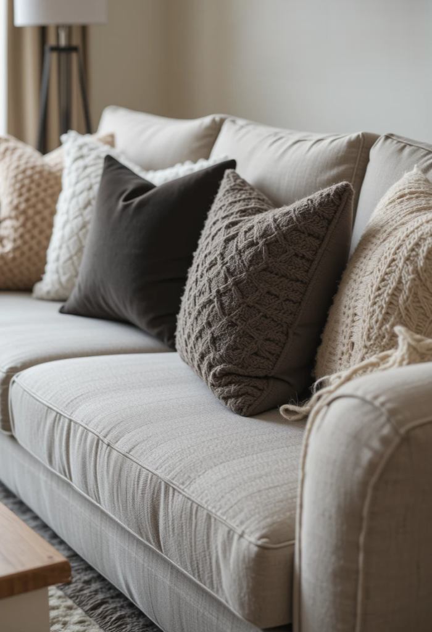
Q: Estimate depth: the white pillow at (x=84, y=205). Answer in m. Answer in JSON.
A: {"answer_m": 3.20}
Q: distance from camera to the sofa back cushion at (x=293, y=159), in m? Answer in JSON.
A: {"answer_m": 2.85}
